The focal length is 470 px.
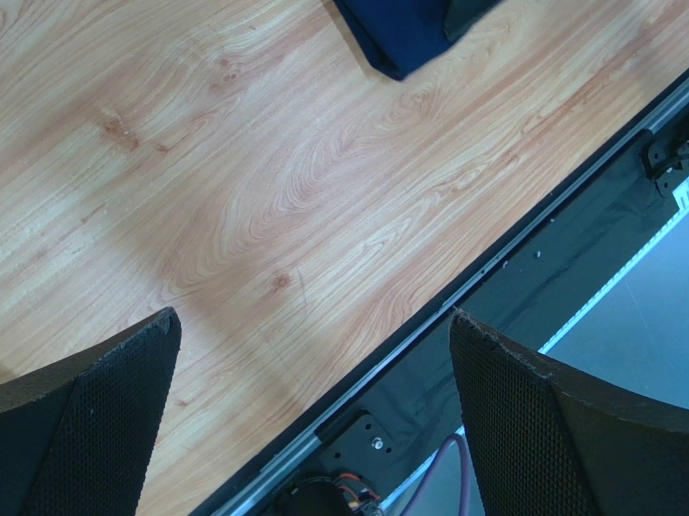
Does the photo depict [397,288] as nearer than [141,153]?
No

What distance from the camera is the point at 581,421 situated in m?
0.077

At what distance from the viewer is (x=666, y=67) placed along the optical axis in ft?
1.724

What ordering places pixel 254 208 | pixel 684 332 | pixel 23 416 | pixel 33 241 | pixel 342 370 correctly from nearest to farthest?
pixel 23 416
pixel 33 241
pixel 254 208
pixel 342 370
pixel 684 332

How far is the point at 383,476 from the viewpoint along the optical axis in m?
0.478

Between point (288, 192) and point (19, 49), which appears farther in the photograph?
point (288, 192)

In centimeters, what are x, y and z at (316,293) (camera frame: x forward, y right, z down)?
(41.1, -2.5, 3.1)

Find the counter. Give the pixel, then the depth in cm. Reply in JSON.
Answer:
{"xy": [172, 162], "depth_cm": 34.0}

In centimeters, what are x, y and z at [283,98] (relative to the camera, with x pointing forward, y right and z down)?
(36.4, -4.8, -12.5)

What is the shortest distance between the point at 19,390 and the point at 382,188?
14.11 inches

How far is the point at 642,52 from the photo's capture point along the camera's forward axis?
1.665 feet

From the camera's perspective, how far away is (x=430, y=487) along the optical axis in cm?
50.8

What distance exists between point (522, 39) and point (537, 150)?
4.18 inches

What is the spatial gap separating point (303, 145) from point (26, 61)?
0.199 m

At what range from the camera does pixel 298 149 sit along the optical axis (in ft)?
1.237

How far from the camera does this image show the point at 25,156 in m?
0.300

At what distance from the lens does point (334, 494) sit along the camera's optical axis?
1.360 ft

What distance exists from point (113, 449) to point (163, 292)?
0.904 ft
